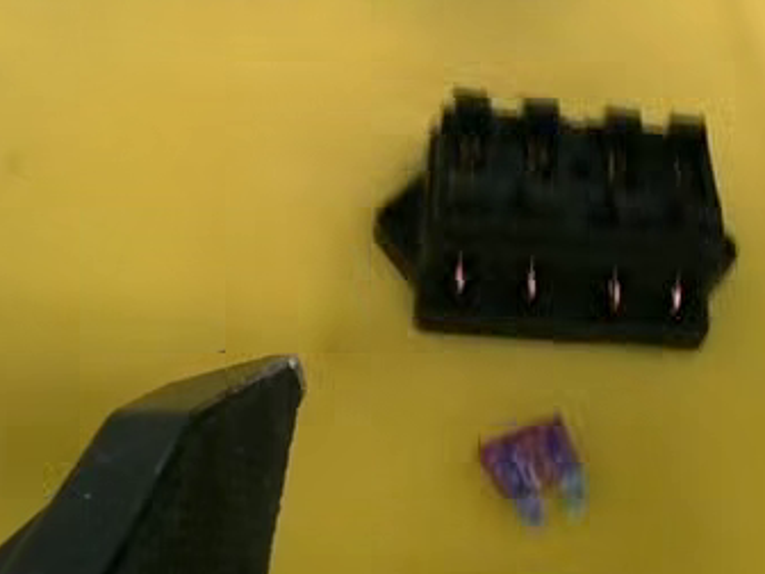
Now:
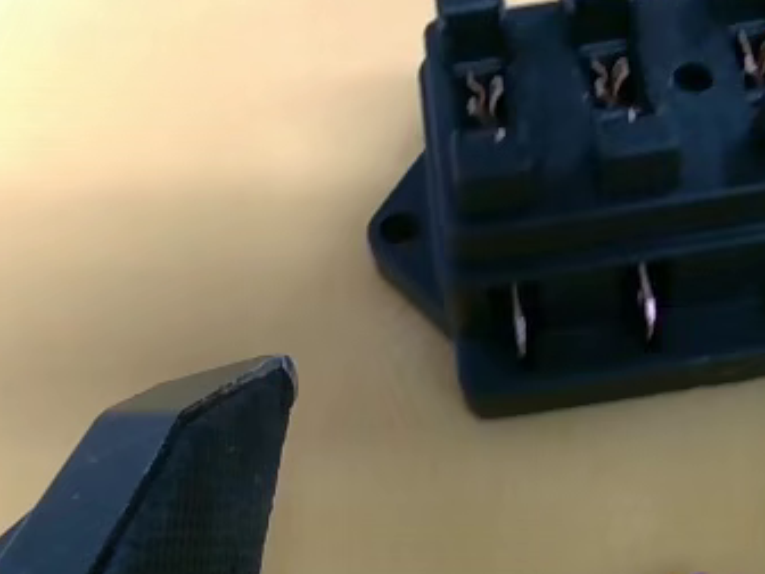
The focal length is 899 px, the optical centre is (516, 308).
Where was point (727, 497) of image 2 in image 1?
[570, 387]
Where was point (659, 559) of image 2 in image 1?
[532, 413]
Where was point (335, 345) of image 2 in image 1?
[344, 277]
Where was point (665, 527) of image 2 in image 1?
[536, 398]
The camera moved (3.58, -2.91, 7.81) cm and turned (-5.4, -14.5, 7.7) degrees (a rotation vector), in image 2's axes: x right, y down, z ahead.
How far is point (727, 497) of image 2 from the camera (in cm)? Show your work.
Same point in image 1: (570, 387)
Lens distortion: small
Corrected for the turn = (570, 387) rotated by (5.4, 14.5, -7.7) degrees = (811, 280)
Disparity in y = 280 - 497 = -217 px
Pixels from centre = 280 - 308 = -28 px
Depth = (focal length * move down - pixels from centre * move ahead) / disparity = (899 * (-2.91) - (-28) * 7.81) / (-217) = (-2616.09 - (-218.68)) / (-217) = -2397.41 / (-217) = 11.0 cm
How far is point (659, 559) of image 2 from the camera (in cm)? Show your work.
Same point in image 1: (532, 413)
Lens distortion: small
Corrected for the turn = (532, 413) rotated by (5.4, 14.5, -7.7) degrees = (773, 311)
Disparity in y = 311 - 559 = -248 px
Pixels from centre = 311 - 308 = 3 px
Depth = (focal length * move down - pixels from centre * move ahead) / disparity = (899 * (-2.91) - 3 * 7.81) / (-248) = (-2616.09 - 23.43) / (-248) = -2639.52 / (-248) = 10.6 cm
